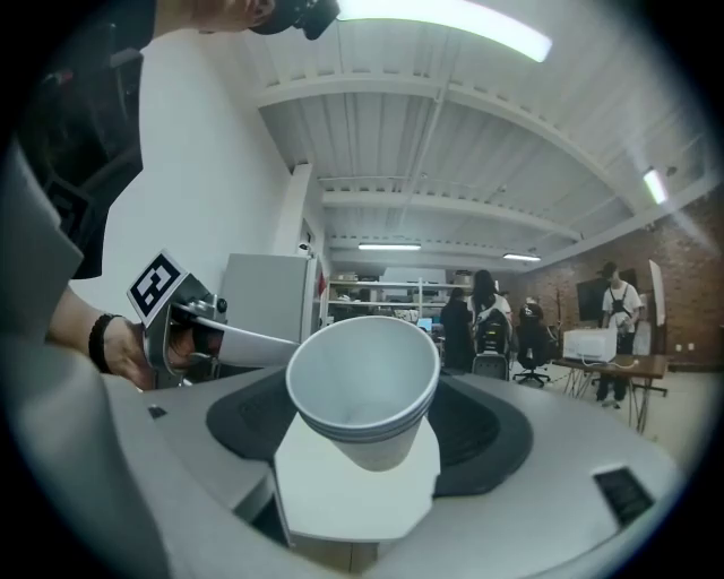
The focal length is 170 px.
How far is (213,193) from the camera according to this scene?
77.3 centimetres

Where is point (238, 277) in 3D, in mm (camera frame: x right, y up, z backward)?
(-716, 53, -866)

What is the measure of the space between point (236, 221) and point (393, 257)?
353.8 centimetres

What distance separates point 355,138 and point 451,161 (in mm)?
1122

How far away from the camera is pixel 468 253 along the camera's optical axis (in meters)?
3.822

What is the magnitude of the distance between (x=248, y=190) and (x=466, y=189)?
8.559 feet

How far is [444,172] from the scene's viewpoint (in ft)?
5.816

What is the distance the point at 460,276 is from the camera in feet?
11.576

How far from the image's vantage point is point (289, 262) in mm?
921

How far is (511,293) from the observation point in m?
3.879

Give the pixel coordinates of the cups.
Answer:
(363, 389)

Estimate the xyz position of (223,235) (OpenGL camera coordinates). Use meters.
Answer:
(-0.907, 0.336, -0.918)

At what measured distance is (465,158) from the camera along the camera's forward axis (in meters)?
1.504

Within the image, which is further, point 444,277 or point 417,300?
point 444,277

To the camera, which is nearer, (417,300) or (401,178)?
(401,178)

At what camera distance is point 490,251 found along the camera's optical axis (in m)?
3.640

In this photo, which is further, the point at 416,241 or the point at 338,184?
the point at 416,241

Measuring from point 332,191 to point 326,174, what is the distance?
0.338m
